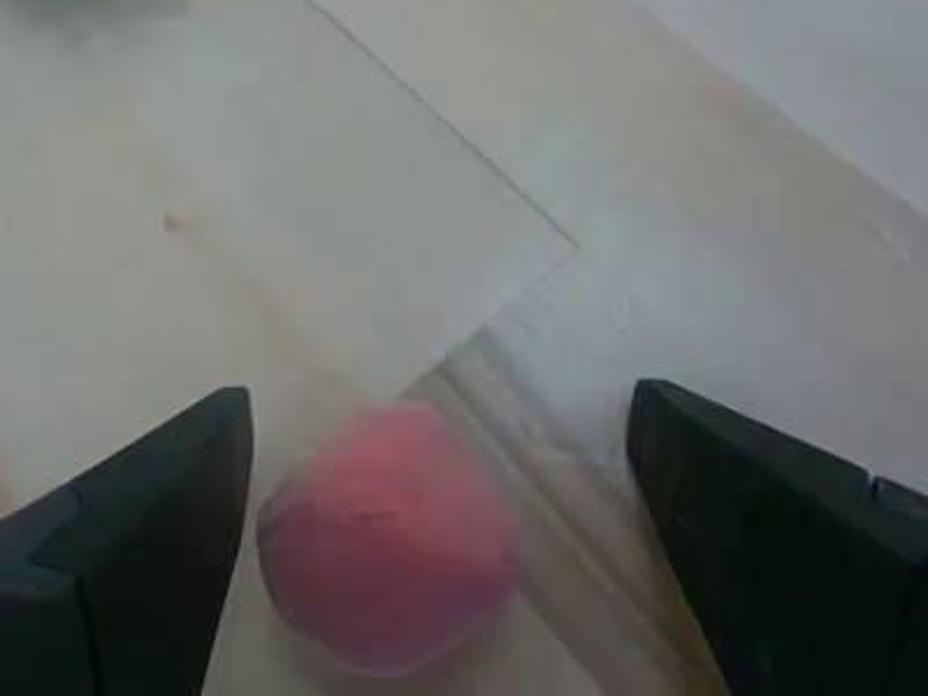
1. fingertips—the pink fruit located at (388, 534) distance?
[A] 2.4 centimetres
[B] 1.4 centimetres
[A] 2.4 centimetres
